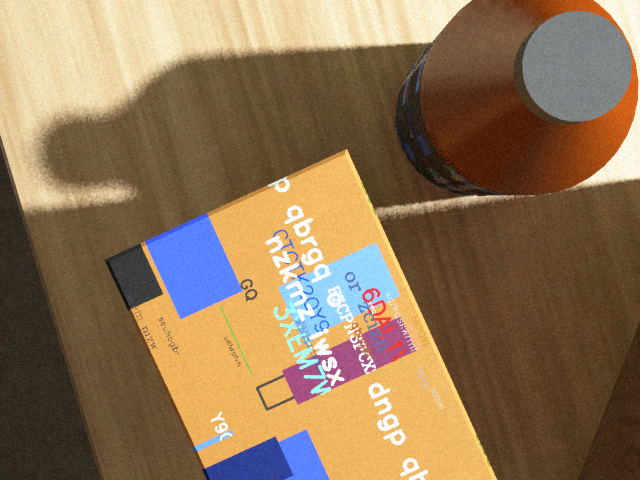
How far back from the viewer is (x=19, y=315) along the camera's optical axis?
1.110 meters

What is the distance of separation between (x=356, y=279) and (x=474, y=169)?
0.496ft

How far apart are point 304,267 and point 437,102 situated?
0.154 m

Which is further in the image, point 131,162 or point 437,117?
point 131,162

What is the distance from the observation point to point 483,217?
1.688 ft

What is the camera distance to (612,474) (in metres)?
0.478

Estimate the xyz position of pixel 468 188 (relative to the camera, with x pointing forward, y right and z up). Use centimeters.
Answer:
(42.6, 5.6, 1.9)

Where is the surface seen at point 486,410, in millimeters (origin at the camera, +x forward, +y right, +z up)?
(518, 76, -78)

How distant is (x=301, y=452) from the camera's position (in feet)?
0.747

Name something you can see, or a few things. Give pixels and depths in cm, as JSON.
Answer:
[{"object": "bottle", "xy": [518, 98], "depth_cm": 33.2}]

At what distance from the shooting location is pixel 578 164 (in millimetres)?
360

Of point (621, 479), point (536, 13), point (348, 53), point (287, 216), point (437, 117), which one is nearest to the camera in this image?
point (287, 216)

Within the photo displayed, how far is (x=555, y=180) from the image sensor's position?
1.197ft

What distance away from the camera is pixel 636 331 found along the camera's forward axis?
1.694 ft

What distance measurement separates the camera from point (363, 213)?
0.226m

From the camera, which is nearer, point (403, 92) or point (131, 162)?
point (403, 92)

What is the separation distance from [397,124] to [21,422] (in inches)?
25.36

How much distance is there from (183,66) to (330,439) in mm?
313
